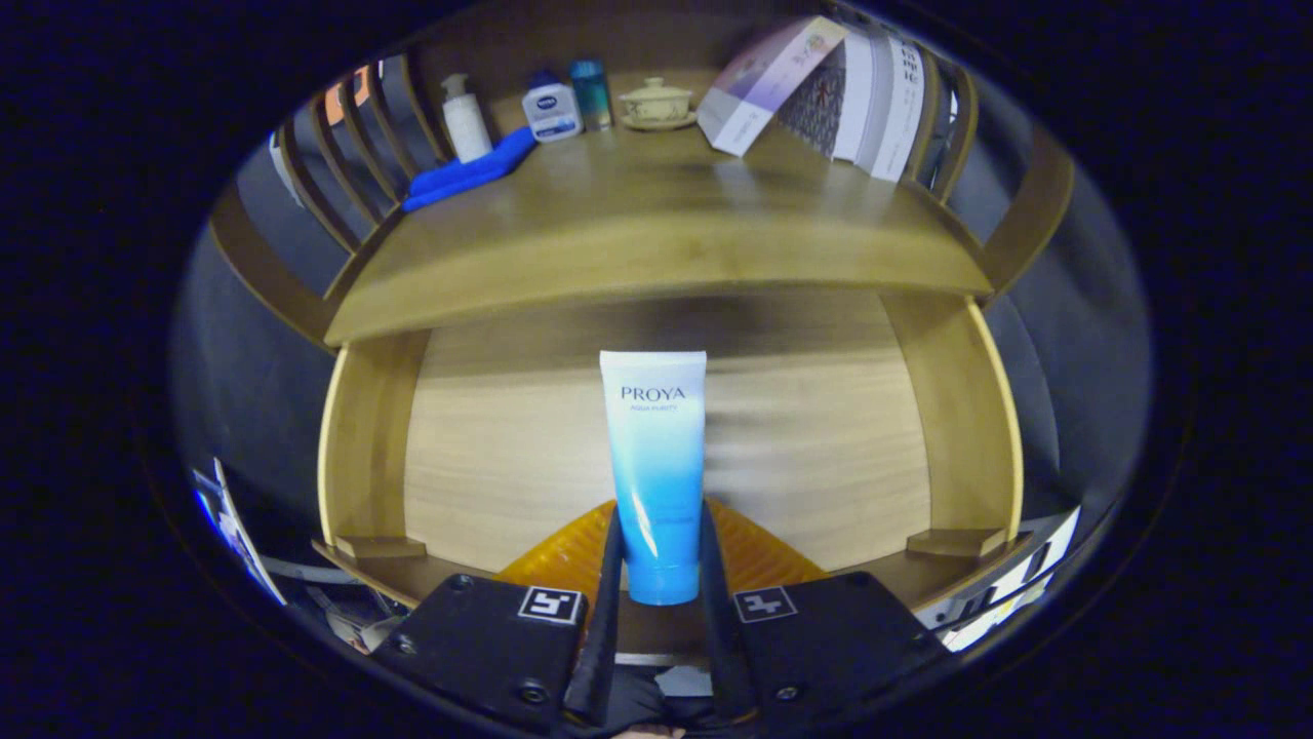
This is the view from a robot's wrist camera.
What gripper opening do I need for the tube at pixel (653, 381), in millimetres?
Around 30 millimetres.
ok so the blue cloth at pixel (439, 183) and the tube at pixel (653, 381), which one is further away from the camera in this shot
The blue cloth.
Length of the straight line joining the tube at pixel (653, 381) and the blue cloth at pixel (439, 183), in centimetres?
Around 35.3 centimetres.
